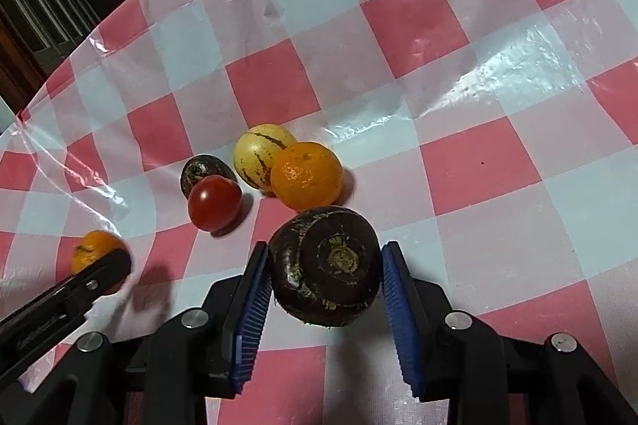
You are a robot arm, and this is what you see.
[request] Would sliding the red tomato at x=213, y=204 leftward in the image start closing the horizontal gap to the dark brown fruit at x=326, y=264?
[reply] no
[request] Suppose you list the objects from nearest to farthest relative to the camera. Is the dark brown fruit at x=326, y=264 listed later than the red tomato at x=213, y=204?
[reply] no
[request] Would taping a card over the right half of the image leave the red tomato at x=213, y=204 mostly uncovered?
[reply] yes
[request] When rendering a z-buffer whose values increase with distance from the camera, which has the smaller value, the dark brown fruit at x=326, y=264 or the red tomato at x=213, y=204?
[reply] the dark brown fruit
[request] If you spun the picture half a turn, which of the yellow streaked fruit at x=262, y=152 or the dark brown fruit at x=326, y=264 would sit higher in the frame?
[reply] the dark brown fruit
